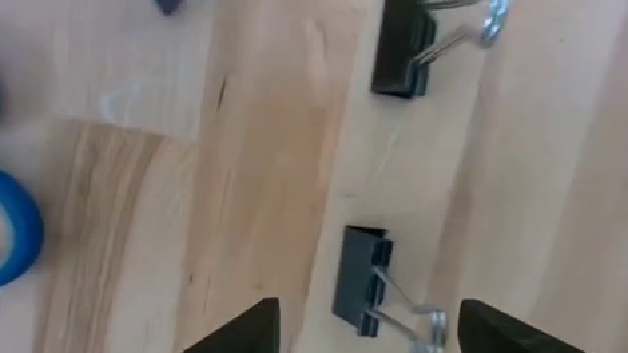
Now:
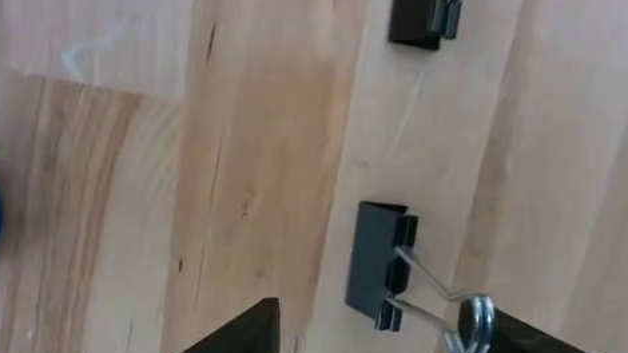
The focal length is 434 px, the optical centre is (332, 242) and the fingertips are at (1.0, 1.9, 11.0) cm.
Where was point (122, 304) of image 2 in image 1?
[140, 309]
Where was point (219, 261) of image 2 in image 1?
[225, 274]
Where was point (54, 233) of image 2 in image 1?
[85, 248]
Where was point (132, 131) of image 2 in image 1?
[154, 165]
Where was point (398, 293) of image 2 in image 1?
[376, 304]
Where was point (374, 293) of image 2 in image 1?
[356, 304]
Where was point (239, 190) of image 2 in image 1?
[243, 214]
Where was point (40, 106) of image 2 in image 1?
[78, 144]
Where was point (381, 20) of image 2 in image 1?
[365, 74]
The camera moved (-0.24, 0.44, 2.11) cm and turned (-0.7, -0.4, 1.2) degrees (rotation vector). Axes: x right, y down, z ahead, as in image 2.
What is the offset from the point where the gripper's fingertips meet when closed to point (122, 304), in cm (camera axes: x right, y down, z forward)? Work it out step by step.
Match in image 1: (140, 309)
Lens distortion: small
Corrected for the turn = (140, 309) rotated by (0.7, 0.4, -1.2) degrees = (145, 307)
Shift in x = 145 − 122 = 23 px
Pixels from centre = 145 − 332 = -187 px
Depth = (focal length × move right − pixels from centre × move ahead) ÷ shift = (434 × (-0.24) − (-187) × 2.11) ÷ 23 = (-104.16 − (-394.57)) ÷ 23 = 290.41 ÷ 23 = 12.6 cm
Right of the camera = (x − centre x) × depth ÷ focal length = (122 − 332) × 12.6 ÷ 434 = -6.1 cm
Down from the camera = (y − centre y) × depth ÷ focal length = (304 − 242) × 12.6 ÷ 434 = 1.8 cm
Offset = (right, down, depth) − fingertips = (-6.1, 1.8, 12.6) − (1.0, 1.9, 11.0) = (-7.1, -0.1, 1.6) cm
Is that point where the fingertips would close? no
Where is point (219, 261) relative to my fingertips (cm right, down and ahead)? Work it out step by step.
Match in image 1: (225, 274)
Lens distortion: small
Corrected for the turn = (225, 274) rotated by (0.7, 0.4, -1.2) degrees = (229, 271)
Shift in x = 229 − 219 = 10 px
Pixels from centre = 229 − 332 = -103 px
Depth = (focal length × move right − pixels from centre × move ahead) ÷ shift = (434 × (-0.24) − (-103) × 2.11) ÷ 10 = (-104.16 − (-217.33)) ÷ 10 = 113.17 ÷ 10 = 11.3 cm
Right of the camera = (x − centre x) × depth ÷ focal length = (219 − 332) × 11.3 ÷ 434 = -2.9 cm
Down from the camera = (y − centre y) × depth ÷ focal length = (261 − 242) × 11.3 ÷ 434 = 0.5 cm
Offset = (right, down, depth) − fingertips = (-2.9, 0.5, 11.3) − (1.0, 1.9, 11.0) = (-3.9, -1.4, 0.3) cm
Is that point where the fingertips would close? maybe
